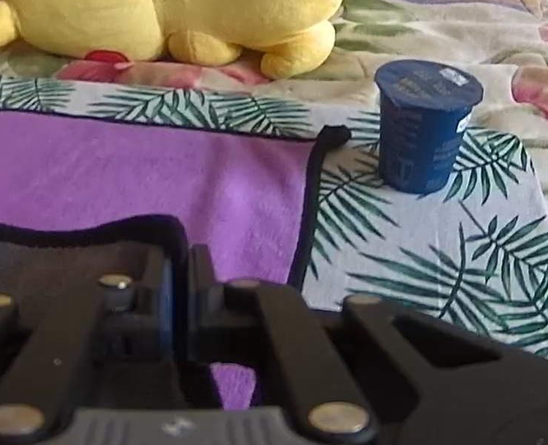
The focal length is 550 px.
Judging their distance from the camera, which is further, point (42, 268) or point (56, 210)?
point (56, 210)

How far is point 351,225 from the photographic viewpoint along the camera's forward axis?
307 millimetres

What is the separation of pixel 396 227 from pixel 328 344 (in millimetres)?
236

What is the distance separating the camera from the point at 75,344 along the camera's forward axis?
7.3cm

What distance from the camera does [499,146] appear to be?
37.2 centimetres

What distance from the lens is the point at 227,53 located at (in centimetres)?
51.2

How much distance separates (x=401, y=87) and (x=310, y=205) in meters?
0.09

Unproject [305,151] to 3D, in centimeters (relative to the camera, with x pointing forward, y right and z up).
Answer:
(35.5, 2.1, 4.5)

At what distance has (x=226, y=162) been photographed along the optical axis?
0.34 meters

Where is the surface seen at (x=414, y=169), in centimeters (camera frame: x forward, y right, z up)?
(31.9, 8.3, 2.9)

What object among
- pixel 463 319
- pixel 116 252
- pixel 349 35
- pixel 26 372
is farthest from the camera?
pixel 349 35

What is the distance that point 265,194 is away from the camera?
319 mm

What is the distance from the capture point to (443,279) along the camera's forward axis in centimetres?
27.5

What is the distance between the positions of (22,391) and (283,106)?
0.36 meters

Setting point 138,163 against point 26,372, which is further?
point 138,163

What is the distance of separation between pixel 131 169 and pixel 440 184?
0.625 ft

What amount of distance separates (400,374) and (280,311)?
25 millimetres

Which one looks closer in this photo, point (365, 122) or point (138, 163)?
point (138, 163)

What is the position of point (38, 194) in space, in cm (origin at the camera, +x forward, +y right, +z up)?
(31.0, -14.0, 1.4)

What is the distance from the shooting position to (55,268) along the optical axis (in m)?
0.15

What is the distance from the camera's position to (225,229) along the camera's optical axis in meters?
0.29

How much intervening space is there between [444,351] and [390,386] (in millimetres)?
12

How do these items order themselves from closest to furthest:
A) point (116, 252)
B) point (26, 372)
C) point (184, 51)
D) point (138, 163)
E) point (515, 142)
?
point (26, 372)
point (116, 252)
point (138, 163)
point (515, 142)
point (184, 51)
